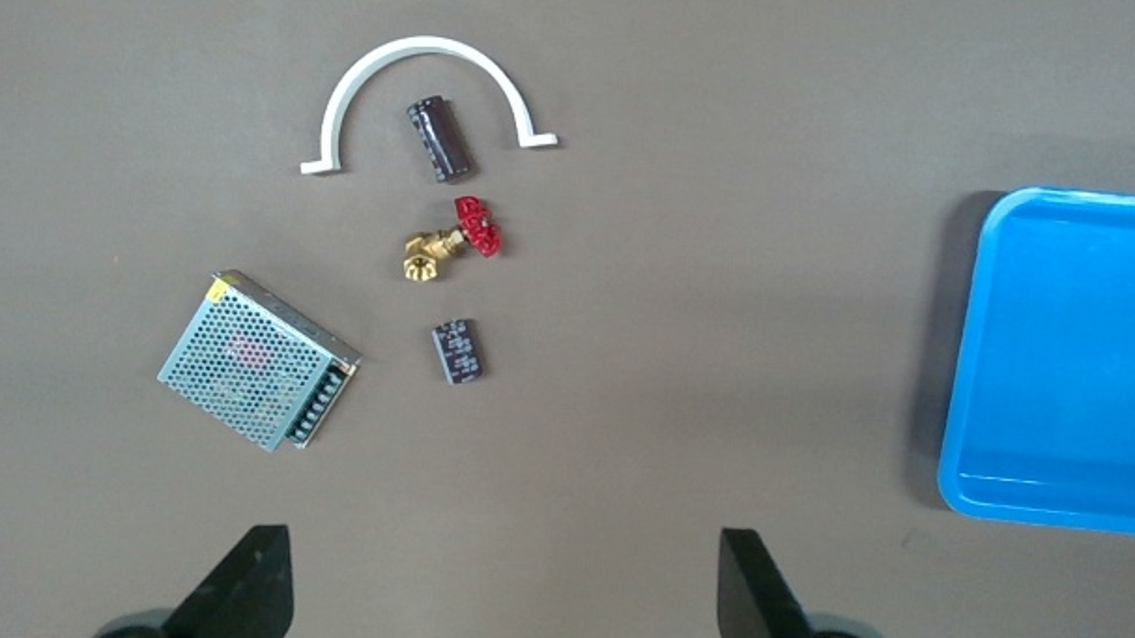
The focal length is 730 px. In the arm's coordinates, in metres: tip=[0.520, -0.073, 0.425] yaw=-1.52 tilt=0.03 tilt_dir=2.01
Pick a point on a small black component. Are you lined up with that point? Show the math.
Small black component: at (434, 118)
Going straight down, the gripper lands at: (553, 317)
Gap right in the picture ≈ -0.086 m
Gap up in the picture ≈ 0.158 m
Picture right, in the arm's axes = (cos(yaw), sin(yaw)) = (cos(-1.52), sin(-1.52)) = (0.051, -0.999)
Picture up, in the arm's axes = (-sin(yaw), cos(yaw)) = (0.999, 0.051)
Move = gap right × picture right + gap up × picture up = -0.086 × (0.051, -0.999) + 0.158 × (0.999, 0.051) = (0.153, 0.094) m
New position = tip + move = (0.520, -0.073) + (0.153, 0.094) = (0.673, 0.021) m
Distance to move = √(0.153² + 0.094²) = 0.180 m
Lined up (within 0.02 m)? 0.180 ≥ 0.02, so no
